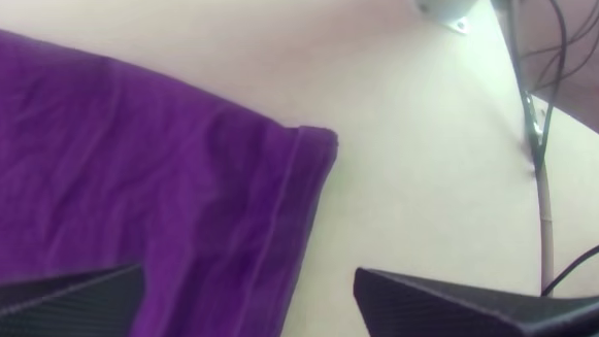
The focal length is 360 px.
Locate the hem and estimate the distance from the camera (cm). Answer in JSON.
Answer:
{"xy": [289, 240], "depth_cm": 17.3}

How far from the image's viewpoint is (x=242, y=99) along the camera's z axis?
201 mm

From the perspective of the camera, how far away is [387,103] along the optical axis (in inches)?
8.86

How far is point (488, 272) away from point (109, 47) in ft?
0.93

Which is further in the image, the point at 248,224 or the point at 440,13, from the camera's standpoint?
the point at 440,13

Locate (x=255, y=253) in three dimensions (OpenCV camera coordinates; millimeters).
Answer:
(-21, 41, 168)

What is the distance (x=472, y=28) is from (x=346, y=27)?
5.40 inches

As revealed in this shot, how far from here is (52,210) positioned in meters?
0.15

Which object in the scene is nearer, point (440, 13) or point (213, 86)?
point (213, 86)

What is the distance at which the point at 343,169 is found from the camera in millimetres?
202

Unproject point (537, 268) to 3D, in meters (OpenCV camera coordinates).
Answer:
(0.184, 0.071, 0.218)

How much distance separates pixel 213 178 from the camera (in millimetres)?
179

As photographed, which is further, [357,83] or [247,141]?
[357,83]

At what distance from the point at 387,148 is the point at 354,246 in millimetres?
64

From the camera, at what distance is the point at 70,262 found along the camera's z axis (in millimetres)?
148

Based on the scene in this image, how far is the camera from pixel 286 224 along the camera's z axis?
0.577 feet

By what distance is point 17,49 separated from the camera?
175 mm

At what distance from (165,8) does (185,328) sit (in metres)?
0.20
